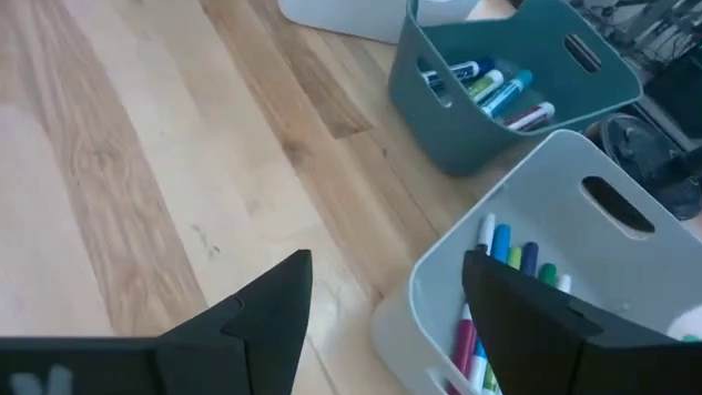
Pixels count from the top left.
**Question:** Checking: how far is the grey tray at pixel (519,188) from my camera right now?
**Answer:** 29.2 cm

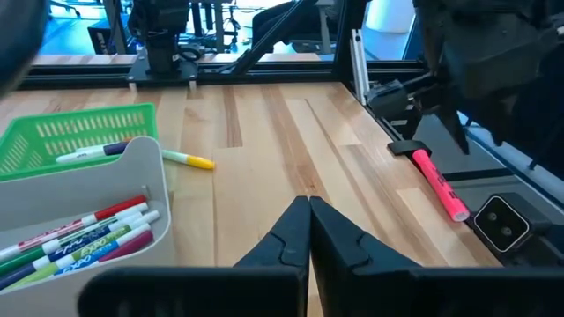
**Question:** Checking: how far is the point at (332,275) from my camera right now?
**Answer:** 7.4 cm

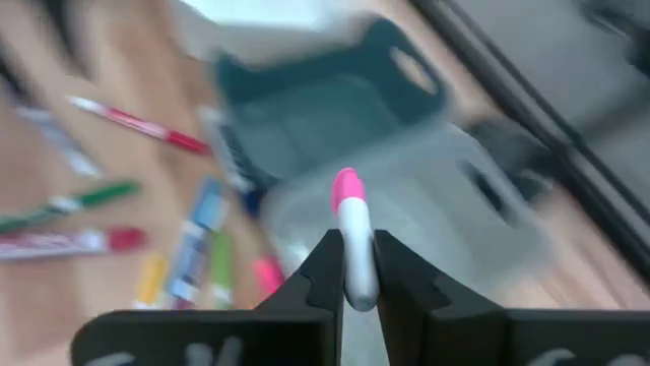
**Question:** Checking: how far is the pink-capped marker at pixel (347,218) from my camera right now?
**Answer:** 10.9 cm

